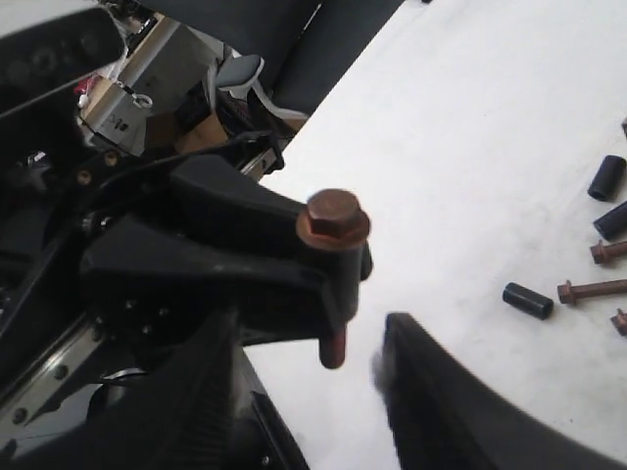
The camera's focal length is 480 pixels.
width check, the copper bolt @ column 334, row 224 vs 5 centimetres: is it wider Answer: no
